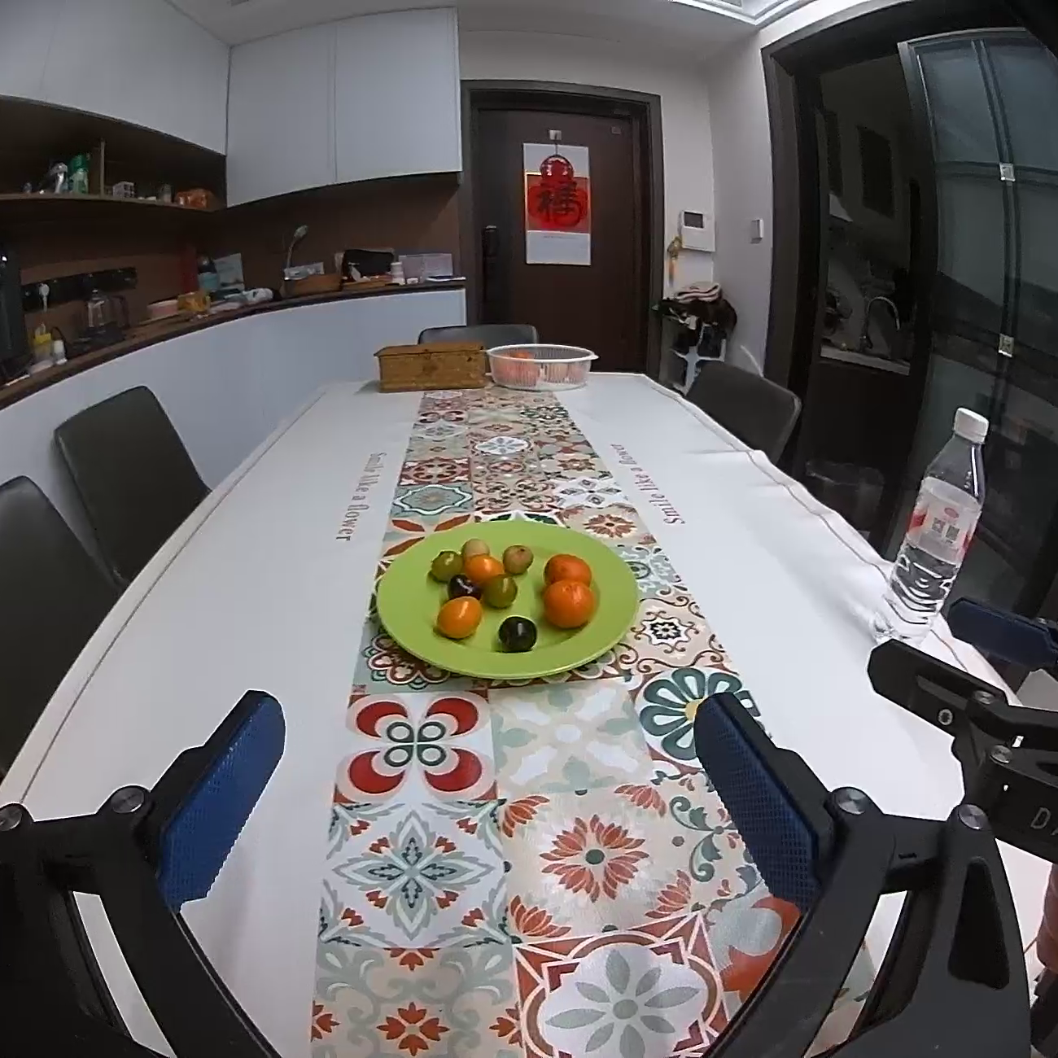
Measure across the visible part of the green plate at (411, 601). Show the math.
Actual size ≈ 21.4 cm
Opposite edges: (377, 599), (637, 599)
Apparent size = 637 - 377 = 260 px
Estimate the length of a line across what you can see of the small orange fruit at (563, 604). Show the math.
Actual size ≈ 4.1 cm
Opposite edges: (543, 604), (596, 604)
Apparent size = 596 - 543 = 53 px
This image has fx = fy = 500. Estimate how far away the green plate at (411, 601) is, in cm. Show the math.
Distance = focal length × actual size / apparent size = 500 × 21.4 / 260 = 41.2 cm
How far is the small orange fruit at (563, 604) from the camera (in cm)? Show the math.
Distance = focal length × actual size / apparent size = 500 × 4.1 / 53 = 38.7 cm
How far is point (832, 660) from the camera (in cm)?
34.3
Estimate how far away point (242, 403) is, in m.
1.679
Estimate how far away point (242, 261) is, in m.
1.875
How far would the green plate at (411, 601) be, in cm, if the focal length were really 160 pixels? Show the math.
Distance = focal length × actual size / apparent size = 160 × 21.4 / 260 = 13.2 cm
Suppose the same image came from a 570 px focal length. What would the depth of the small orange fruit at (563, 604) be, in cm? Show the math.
Distance = focal length × actual size / apparent size = 570 × 4.1 / 53 = 44.1 cm
